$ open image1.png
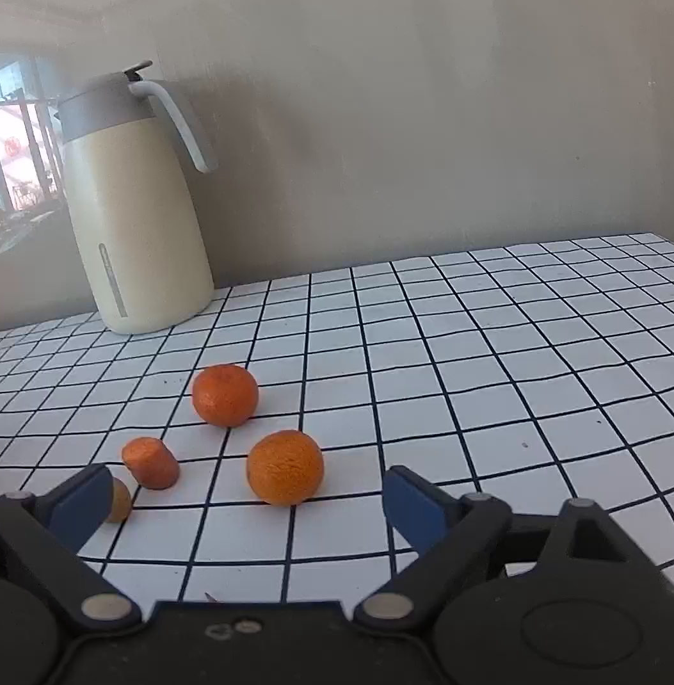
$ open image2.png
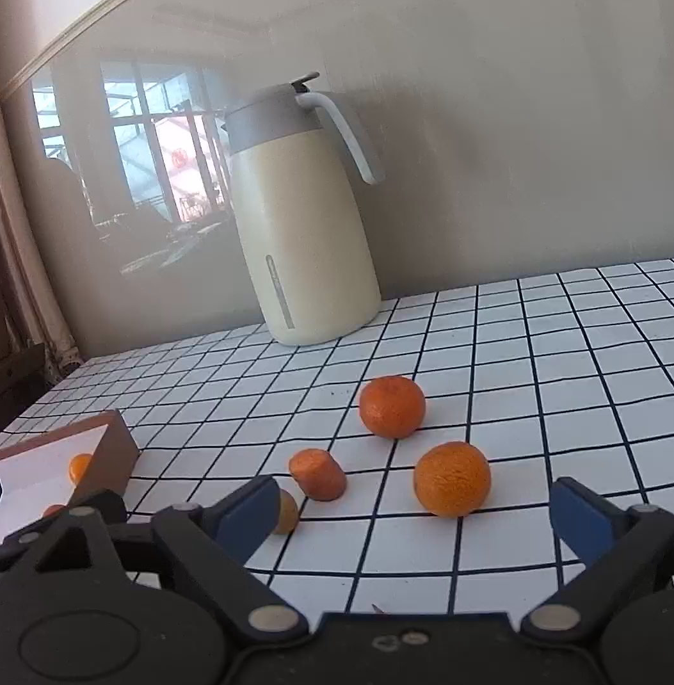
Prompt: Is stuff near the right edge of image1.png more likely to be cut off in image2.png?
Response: Yes

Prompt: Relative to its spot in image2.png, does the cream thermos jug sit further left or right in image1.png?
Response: Left

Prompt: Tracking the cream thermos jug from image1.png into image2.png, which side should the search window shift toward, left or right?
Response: Right

